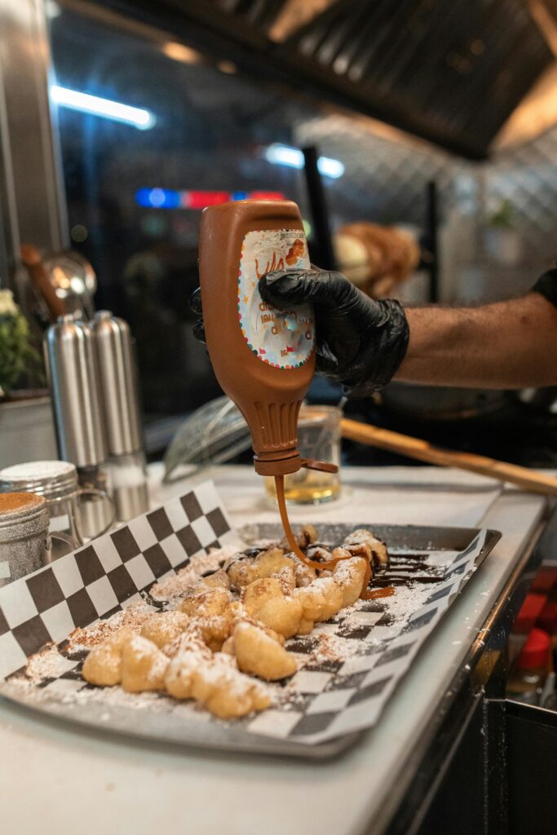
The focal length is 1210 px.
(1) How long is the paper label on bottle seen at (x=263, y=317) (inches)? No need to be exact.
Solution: approx. 4 in
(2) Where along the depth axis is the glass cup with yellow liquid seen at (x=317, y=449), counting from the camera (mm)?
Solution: approx. 1226 mm
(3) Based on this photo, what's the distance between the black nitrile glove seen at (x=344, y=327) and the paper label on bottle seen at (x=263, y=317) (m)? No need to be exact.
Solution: approx. 0.11 m
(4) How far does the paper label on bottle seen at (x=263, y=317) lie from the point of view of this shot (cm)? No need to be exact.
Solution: approx. 84 cm
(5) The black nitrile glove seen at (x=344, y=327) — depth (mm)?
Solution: approx. 931 mm
